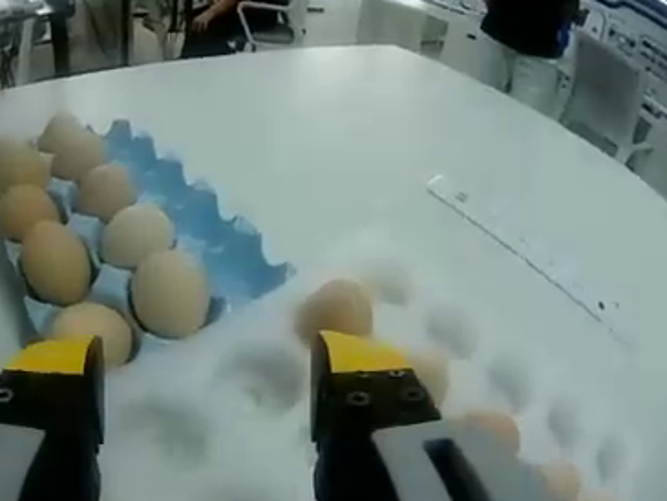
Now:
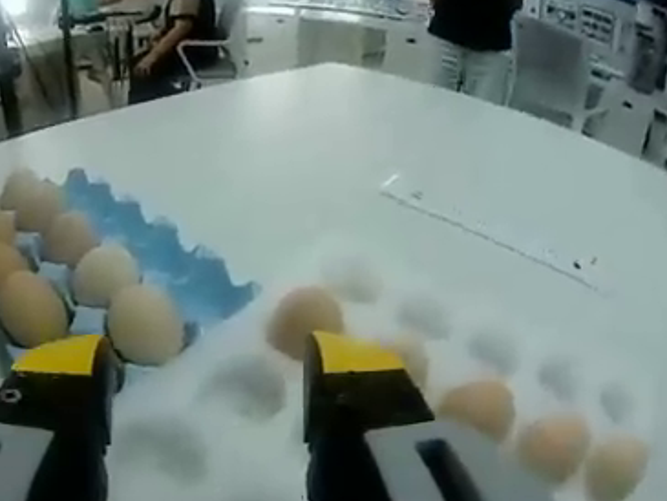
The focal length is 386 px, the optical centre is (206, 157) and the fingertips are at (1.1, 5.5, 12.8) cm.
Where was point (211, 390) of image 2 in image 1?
[227, 373]
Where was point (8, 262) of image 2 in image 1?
[38, 208]
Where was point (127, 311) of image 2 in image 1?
[153, 277]
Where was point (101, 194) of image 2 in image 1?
[143, 149]
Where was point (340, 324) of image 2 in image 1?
[369, 325]
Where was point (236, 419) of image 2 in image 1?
[250, 407]
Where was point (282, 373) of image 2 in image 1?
[302, 366]
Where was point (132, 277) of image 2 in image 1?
[165, 241]
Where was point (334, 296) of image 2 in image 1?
[368, 293]
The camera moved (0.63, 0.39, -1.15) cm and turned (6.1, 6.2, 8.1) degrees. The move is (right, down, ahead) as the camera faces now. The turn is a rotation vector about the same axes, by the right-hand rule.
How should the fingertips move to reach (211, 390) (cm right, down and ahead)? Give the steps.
Same point in image 1: (227, 373)
Lens distortion: too large to triangulate
Estimated depth ≈ 15.8 cm
Right of the camera ≈ 0.2 cm
Down from the camera ≈ 11.0 cm
From the fingertips = (right, down, depth) − fingertips = (0.2, 11.0, 15.8) − (1.1, 5.5, 12.8) = (-0.9, 5.5, 3.0) cm
Between the fingers? no
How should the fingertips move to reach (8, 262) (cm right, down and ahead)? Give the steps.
Same point in image 1: (38, 208)
Lens distortion: too large to triangulate
Estimated depth ≈ 20.9 cm
Right of the camera ≈ -12.2 cm
Down from the camera ≈ 6.5 cm
From the fingertips = (right, down, depth) − fingertips = (-12.2, 6.5, 20.9) − (1.1, 5.5, 12.8) = (-13.3, 1.0, 8.1) cm
Between the fingers? no
